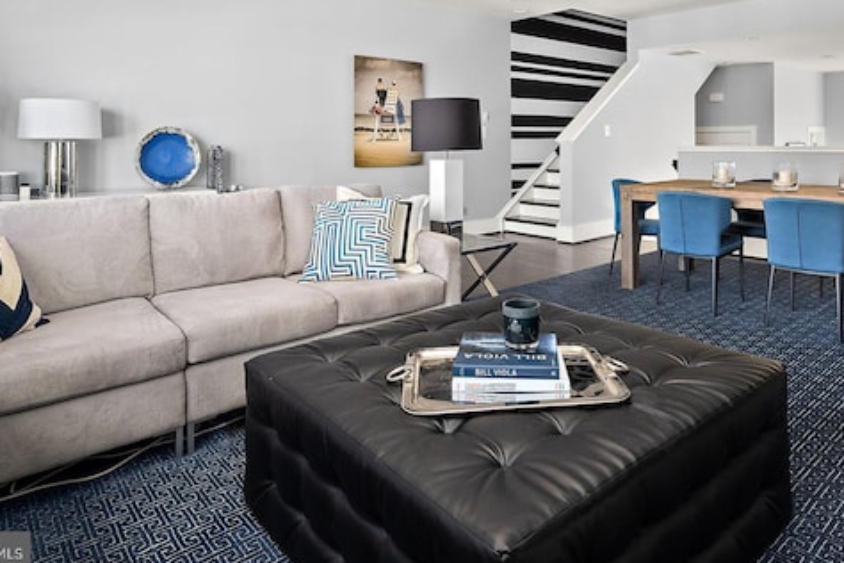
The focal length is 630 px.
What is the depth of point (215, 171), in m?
4.934
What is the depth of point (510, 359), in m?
1.564
